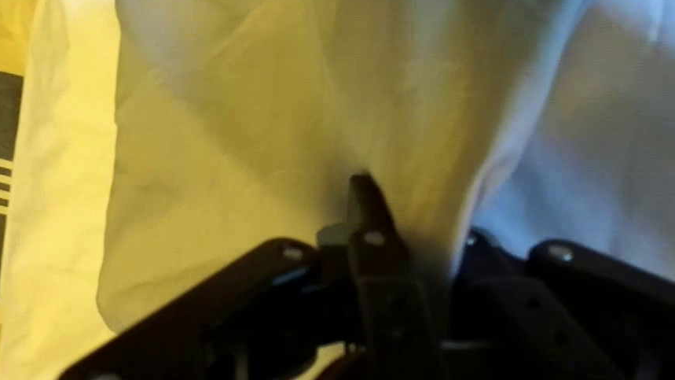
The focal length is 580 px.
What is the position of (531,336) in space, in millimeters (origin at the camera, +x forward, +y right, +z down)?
(94, 30, 22)

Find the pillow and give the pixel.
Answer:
[221, 122]

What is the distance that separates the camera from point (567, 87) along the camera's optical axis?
211mm

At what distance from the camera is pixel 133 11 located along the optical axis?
22.5cm

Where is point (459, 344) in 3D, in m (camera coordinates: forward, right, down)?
(0.102, 0.020, 0.026)

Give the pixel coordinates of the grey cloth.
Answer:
(257, 90)

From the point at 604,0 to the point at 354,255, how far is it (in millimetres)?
145

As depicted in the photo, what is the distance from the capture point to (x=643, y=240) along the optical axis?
0.209 m

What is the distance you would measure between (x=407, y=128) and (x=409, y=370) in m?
0.091

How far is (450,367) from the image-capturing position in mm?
95

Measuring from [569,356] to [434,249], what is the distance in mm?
50

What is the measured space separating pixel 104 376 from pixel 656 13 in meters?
0.205

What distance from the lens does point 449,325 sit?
131mm

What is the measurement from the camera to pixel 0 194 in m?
0.382

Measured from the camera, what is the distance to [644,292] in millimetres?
115

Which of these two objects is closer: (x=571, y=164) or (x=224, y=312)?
(x=224, y=312)

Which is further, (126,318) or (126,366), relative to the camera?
(126,318)

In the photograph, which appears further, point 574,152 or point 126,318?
point 126,318

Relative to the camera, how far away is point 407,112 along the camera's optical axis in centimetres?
16.4
